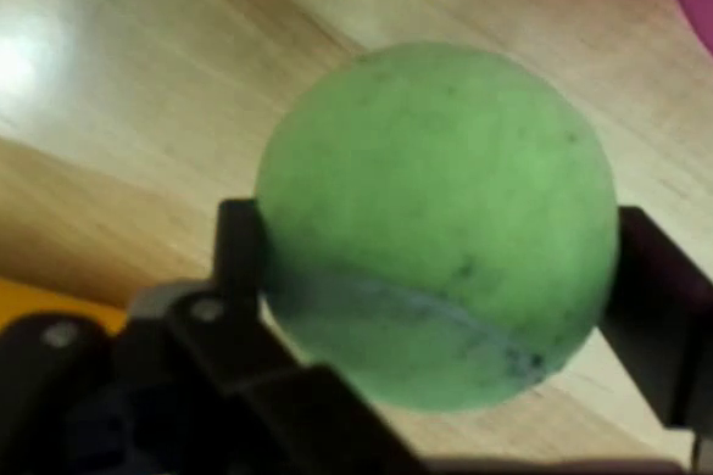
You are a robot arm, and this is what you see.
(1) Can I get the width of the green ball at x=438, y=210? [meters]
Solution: 0.057
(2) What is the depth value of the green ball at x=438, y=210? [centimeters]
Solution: 13.7
